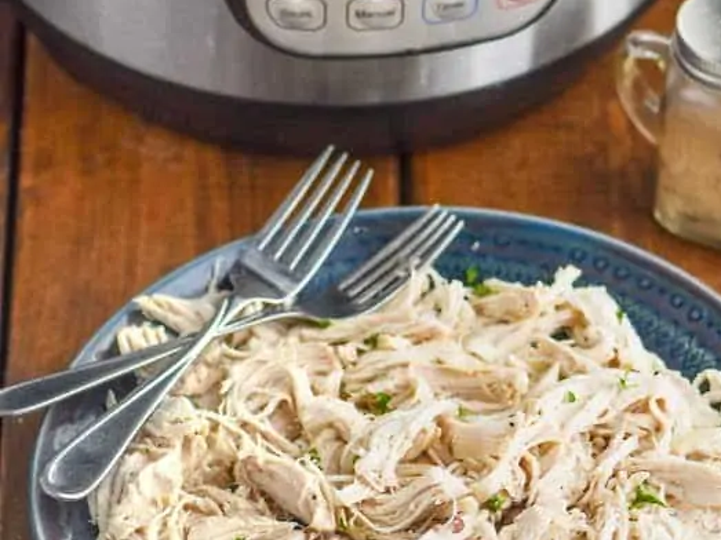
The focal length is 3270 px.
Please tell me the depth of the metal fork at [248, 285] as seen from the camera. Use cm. 109.9 cm from the camera.
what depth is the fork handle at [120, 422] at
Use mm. Roughly 1048 mm.
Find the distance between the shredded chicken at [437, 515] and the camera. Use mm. Maybe 1018 mm.
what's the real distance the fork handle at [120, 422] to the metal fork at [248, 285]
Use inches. Close to 3.1 in.
